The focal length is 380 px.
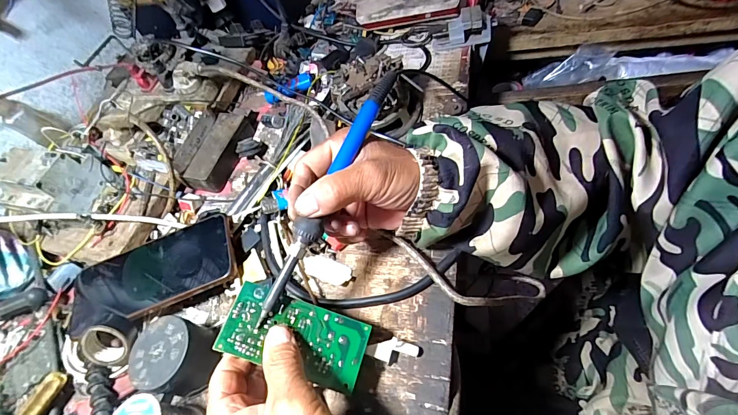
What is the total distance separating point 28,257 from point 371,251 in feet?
1.320

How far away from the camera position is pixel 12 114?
490mm

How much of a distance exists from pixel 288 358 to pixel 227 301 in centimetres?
14.9

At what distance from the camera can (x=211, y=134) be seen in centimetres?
47.3

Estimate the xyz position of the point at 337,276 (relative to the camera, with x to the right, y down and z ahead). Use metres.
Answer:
(-0.029, 0.064, 0.349)

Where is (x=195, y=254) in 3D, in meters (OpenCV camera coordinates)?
(-0.169, 0.046, 0.367)

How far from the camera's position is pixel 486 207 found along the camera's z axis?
298 millimetres

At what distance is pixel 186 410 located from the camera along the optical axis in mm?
309

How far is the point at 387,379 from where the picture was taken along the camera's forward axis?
0.295 m

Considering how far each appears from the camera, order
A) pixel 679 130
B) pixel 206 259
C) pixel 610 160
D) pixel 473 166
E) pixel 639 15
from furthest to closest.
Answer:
pixel 639 15 > pixel 206 259 > pixel 610 160 > pixel 679 130 > pixel 473 166

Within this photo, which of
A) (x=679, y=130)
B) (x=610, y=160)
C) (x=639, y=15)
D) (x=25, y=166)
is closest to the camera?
(x=679, y=130)

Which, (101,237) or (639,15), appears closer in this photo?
(101,237)

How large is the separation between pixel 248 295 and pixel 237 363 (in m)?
0.048

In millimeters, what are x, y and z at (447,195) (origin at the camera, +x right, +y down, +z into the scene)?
(60, -9, 286)

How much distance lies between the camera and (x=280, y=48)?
0.548 metres

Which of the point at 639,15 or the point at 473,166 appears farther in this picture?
the point at 639,15

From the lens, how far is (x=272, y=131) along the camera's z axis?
490mm

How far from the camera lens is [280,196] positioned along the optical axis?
38.4 centimetres

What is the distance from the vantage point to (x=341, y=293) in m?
0.343

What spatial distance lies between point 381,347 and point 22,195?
442mm

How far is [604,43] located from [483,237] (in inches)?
15.82

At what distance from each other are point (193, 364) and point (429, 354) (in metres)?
0.195

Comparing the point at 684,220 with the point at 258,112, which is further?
the point at 258,112
